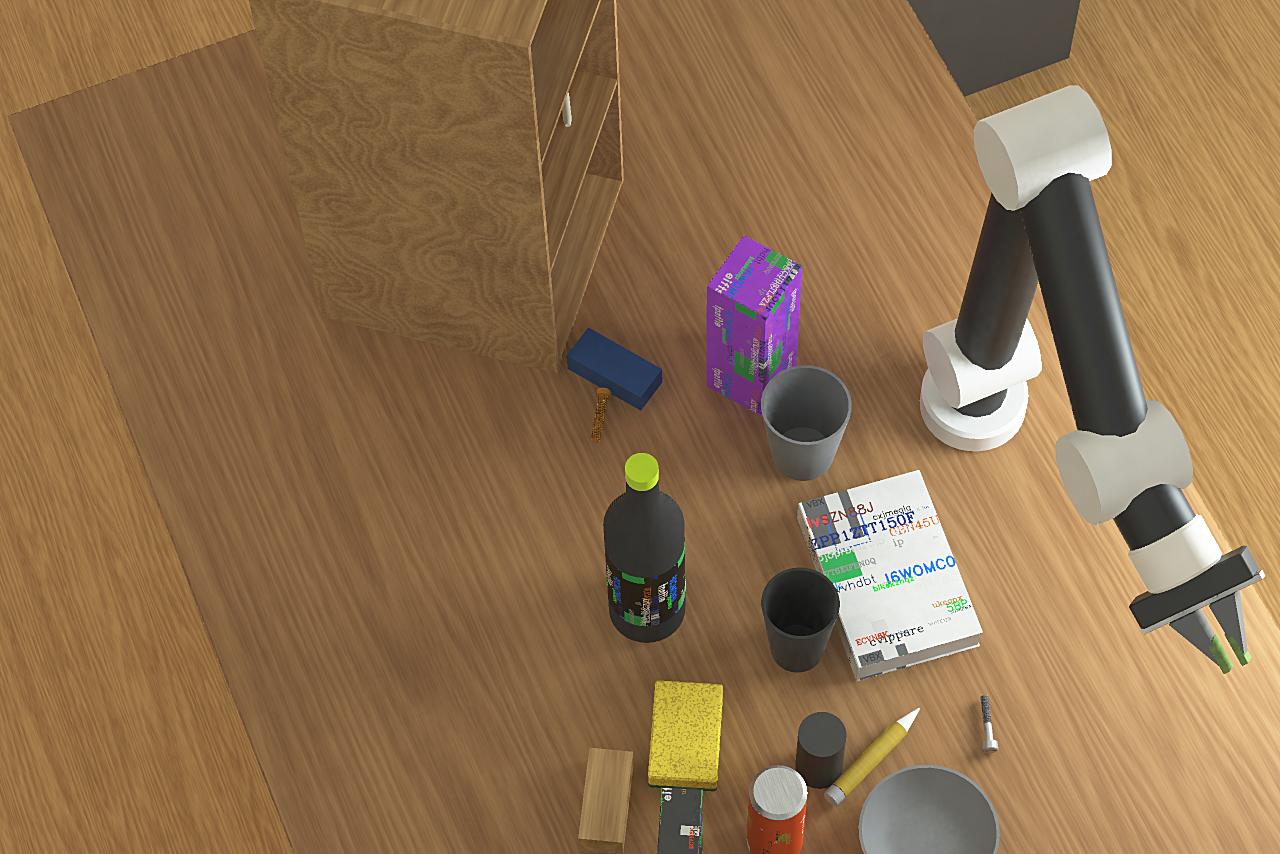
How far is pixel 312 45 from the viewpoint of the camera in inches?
98.12

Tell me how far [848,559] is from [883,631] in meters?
0.084

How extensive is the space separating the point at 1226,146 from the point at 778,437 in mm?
1337

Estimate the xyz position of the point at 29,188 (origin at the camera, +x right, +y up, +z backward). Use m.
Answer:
(-0.838, 0.327, -3.839)

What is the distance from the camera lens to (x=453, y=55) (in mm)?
2443

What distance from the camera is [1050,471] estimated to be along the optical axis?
2.837 metres

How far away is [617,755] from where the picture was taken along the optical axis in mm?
2664

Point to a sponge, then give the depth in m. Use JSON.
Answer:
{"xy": [685, 735], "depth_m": 2.679}

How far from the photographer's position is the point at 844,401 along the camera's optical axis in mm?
2776

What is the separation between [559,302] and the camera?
115.54 inches

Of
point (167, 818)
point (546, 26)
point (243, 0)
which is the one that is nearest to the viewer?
point (546, 26)

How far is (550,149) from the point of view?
9.191 feet

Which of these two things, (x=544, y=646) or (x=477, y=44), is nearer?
(x=477, y=44)

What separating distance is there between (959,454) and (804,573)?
0.868ft

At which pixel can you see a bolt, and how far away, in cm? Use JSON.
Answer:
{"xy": [987, 724], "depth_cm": 269.5}

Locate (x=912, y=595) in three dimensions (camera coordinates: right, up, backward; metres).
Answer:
(0.267, -0.165, -2.737)

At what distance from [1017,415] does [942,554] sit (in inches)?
6.92

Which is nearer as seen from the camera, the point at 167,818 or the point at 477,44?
the point at 477,44

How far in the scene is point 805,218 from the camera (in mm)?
2986
